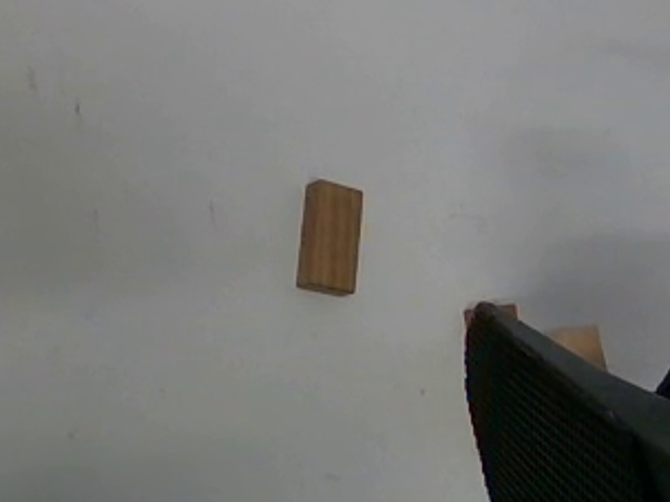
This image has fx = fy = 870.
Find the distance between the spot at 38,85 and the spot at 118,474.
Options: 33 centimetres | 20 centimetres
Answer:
20 centimetres
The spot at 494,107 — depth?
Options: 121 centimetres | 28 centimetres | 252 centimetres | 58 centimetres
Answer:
58 centimetres
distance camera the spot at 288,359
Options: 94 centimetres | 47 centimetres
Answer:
47 centimetres
